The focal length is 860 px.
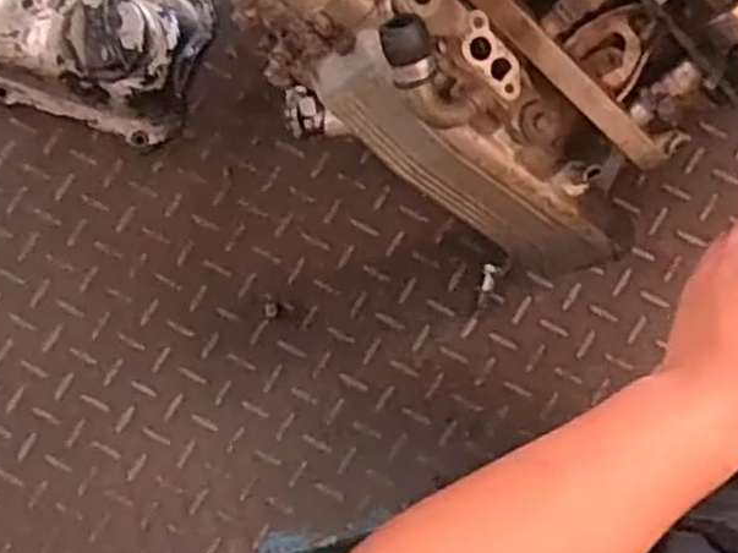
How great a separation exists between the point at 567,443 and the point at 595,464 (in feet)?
0.056

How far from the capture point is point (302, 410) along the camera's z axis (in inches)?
27.31

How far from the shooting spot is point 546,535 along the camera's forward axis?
38.9 centimetres

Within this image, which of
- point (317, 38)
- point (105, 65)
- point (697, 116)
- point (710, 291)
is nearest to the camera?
point (710, 291)

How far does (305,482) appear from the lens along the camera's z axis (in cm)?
69.5

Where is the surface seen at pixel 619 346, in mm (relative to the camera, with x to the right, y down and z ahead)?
(197, 54, 691)

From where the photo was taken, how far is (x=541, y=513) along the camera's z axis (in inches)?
15.43

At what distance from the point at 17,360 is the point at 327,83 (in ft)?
1.166

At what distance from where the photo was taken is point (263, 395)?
69.0 centimetres

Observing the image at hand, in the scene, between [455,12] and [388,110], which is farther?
[388,110]

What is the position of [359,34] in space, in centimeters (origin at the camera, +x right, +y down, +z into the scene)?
(-0.6, -14.7, 51.7)

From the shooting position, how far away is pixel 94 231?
2.268 feet

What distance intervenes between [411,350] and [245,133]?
21.8 centimetres

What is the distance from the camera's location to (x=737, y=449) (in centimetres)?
44.6

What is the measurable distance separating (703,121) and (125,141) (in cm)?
46.1

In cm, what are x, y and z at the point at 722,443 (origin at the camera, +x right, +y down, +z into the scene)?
(17.7, 8.3, 44.4)

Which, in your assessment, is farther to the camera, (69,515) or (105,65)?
(69,515)

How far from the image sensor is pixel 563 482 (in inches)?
15.85

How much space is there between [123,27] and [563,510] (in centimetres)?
44.9

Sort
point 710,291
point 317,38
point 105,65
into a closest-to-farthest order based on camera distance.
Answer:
point 710,291 < point 317,38 < point 105,65

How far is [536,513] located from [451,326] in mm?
303

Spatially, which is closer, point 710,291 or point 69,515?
point 710,291

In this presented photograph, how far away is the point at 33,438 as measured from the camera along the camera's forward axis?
2.311 feet
